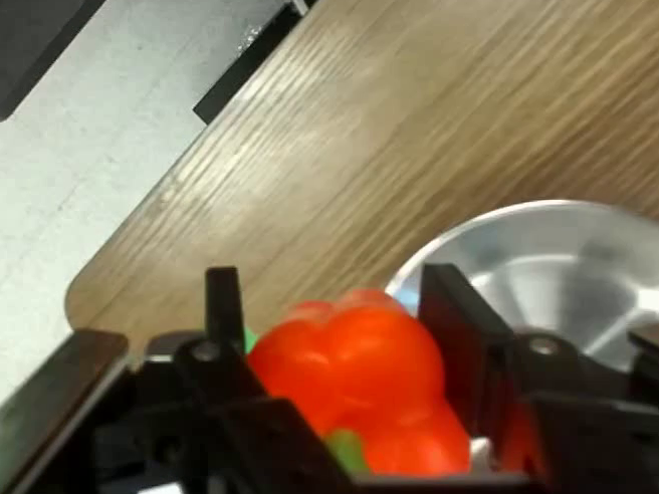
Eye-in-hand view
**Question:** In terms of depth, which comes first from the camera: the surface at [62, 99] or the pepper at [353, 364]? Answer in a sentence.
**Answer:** Of the pepper at [353, 364] and the surface at [62, 99], the one nearer the lens is the pepper at [353, 364].

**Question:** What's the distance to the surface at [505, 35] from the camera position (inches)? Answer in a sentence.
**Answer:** From the lens, the surface at [505, 35] is about 11.6 inches away.

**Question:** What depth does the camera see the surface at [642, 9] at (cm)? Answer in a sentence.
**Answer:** In this image, the depth of the surface at [642, 9] is roughly 29.0 centimeters.

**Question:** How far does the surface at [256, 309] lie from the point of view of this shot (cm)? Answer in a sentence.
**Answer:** Relative to the camera, the surface at [256, 309] sits at a depth of 31.1 centimeters.

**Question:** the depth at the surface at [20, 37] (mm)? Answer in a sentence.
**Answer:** Measured from the camera, the surface at [20, 37] is 318 millimeters away.

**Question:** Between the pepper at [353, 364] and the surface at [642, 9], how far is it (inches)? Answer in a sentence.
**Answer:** The vector from the surface at [642, 9] to the pepper at [353, 364] has a length of 8.2 inches.

